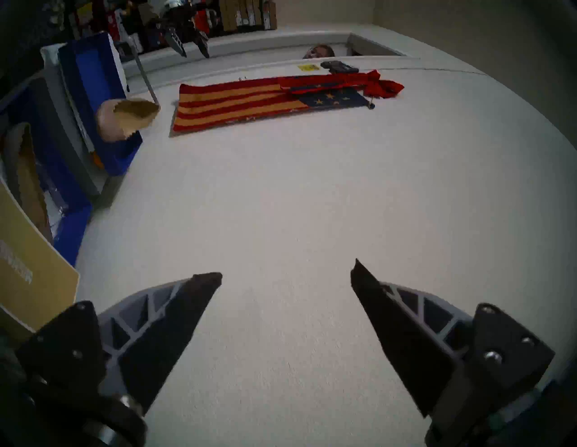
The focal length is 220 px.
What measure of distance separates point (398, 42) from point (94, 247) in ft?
7.681

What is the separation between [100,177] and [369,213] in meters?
0.610

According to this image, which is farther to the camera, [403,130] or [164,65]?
[164,65]

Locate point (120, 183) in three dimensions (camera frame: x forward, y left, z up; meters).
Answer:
(0.567, 0.464, 0.099)

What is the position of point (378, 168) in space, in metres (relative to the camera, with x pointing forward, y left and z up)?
(0.564, -0.246, 0.132)

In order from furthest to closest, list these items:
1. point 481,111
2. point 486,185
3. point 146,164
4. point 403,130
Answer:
point 481,111, point 403,130, point 146,164, point 486,185

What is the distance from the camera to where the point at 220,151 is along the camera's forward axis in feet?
2.081

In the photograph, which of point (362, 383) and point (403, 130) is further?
point (403, 130)

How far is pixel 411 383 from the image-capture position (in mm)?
64

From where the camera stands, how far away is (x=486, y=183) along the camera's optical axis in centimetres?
52.0

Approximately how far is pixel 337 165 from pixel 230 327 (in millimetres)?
457

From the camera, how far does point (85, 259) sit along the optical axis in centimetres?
41.8

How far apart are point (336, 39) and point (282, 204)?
214.3cm

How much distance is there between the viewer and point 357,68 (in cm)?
104.2

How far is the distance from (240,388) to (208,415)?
60mm

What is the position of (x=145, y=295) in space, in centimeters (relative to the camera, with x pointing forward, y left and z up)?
(7.7, 5.3, -2.9)

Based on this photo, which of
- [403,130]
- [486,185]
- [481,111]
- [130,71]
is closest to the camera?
[486,185]

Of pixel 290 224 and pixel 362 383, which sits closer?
pixel 362 383

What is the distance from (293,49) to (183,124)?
163.7cm

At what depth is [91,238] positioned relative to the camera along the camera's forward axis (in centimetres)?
45.2

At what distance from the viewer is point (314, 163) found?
0.585 m

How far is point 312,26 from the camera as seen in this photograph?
1.918 m

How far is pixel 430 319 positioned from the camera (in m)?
0.068
